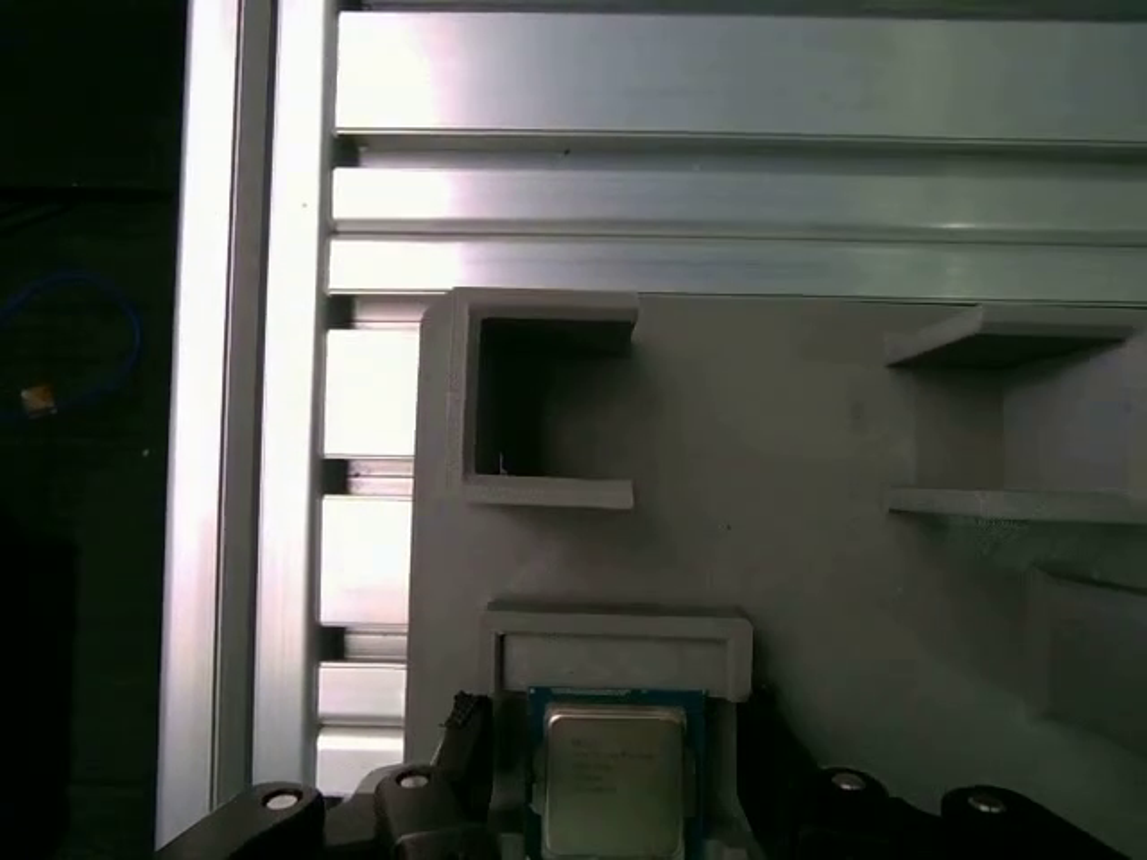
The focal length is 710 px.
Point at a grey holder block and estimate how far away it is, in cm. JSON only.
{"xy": [520, 353], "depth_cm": 16.5}
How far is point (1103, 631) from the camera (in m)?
0.144
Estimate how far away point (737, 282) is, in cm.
17.4
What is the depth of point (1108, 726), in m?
0.144
